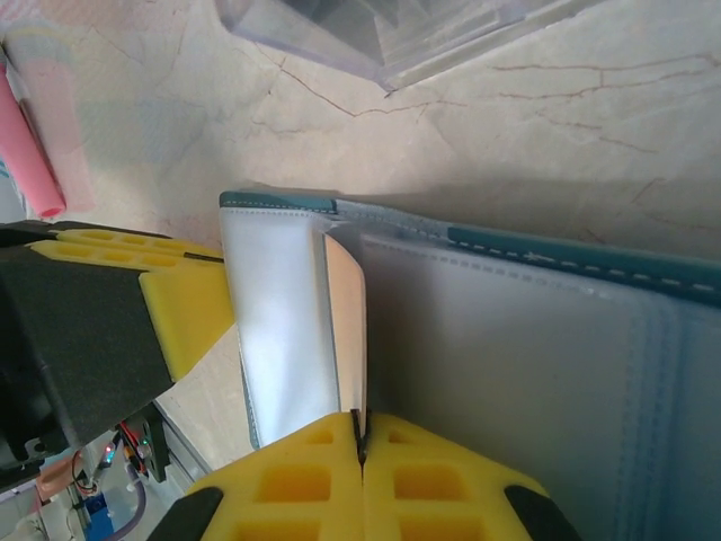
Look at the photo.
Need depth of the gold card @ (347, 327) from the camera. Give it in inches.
4.3
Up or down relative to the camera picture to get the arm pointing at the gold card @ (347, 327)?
up
